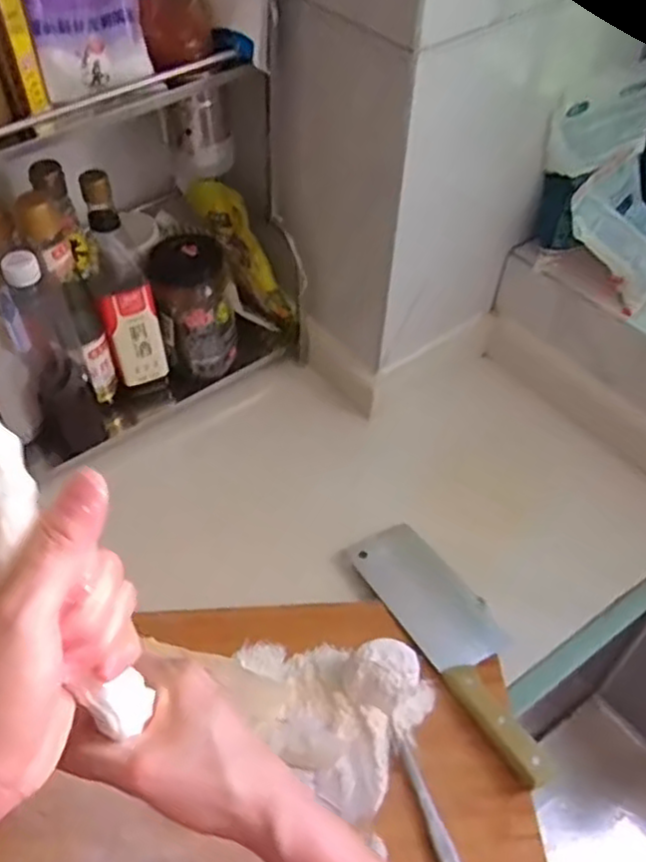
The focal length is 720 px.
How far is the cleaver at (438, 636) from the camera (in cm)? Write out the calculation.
Opposite edges: (360, 541), (547, 779)
Actual size ≈ 28.5 cm
Size in the image = √((547 − 360)² + (779 − 541)²) = 303 px
Distance from the camera = focal length × actual size / size in the image = 720 × 28.5 / 303 = 67.7 cm
